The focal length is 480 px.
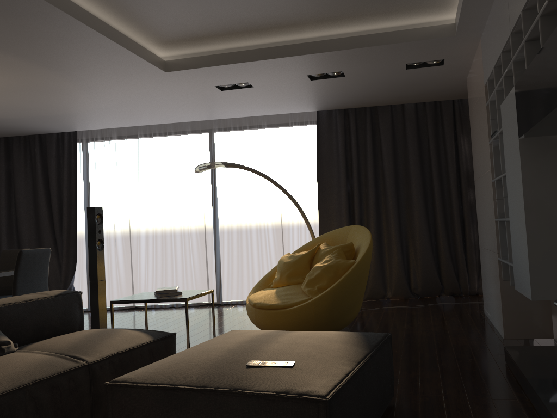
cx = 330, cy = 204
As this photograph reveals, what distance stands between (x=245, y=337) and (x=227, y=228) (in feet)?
14.2

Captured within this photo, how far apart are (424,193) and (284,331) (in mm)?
3875

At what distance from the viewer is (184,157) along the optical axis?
6834 mm

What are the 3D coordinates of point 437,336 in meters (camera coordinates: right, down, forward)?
(0.92, 1.14, 4.15)

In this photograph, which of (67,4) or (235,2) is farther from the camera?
(235,2)

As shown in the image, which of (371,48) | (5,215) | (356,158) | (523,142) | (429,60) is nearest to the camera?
(523,142)

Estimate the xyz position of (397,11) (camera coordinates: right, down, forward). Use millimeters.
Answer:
(536, -1544, 3830)

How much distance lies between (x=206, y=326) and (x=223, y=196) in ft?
6.93

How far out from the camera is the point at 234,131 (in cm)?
679

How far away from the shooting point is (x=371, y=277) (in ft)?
20.4

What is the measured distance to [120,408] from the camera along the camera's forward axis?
205 centimetres

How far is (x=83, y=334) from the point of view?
286 cm

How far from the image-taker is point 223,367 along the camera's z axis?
2.08 meters

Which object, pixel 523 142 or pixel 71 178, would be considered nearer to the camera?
pixel 523 142

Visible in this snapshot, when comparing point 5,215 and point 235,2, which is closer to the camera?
point 235,2

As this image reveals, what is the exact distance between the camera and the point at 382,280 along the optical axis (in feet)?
20.5

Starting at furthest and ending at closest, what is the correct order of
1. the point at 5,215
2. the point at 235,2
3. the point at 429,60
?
1. the point at 5,215
2. the point at 429,60
3. the point at 235,2

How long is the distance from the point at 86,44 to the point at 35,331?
2122mm

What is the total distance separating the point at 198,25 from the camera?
388 centimetres

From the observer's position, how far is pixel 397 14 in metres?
3.89

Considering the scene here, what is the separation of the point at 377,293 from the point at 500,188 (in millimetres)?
2881

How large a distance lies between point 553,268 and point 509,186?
0.66 metres

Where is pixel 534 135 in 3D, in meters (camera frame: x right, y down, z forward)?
(1.18, -0.40, 2.76)
